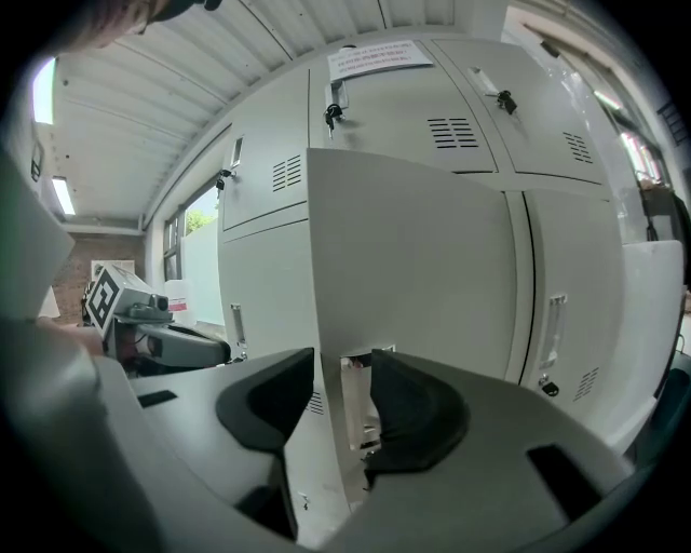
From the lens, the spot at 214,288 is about 156 centimetres away.
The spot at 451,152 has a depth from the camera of 18 centimetres.
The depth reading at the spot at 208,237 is 157 centimetres.
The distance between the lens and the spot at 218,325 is 158 centimetres.
